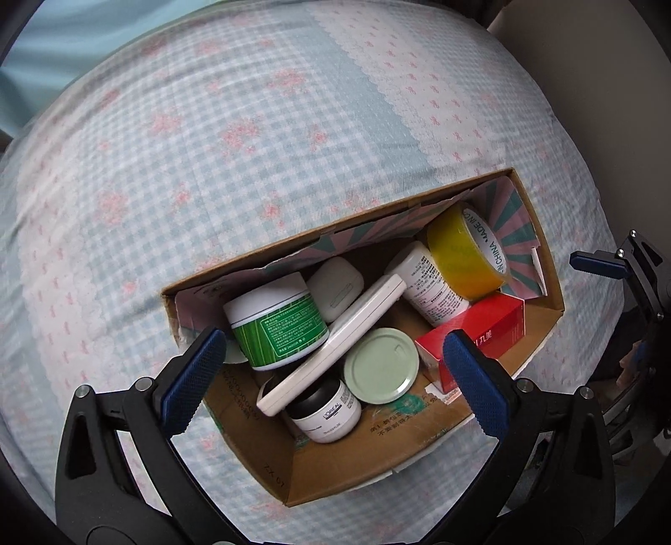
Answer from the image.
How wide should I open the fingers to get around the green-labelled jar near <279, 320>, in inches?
2.1 inches wide.
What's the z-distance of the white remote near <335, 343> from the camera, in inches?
Somewhere near 6.3 inches.
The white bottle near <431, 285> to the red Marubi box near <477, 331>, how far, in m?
Around 0.053 meters, point to point.
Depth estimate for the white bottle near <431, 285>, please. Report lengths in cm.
19.5 centimeters, roughly.
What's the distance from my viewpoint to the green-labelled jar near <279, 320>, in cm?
Roughly 14.2 centimeters from the viewpoint.
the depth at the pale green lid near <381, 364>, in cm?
Depth: 18.0 centimeters.
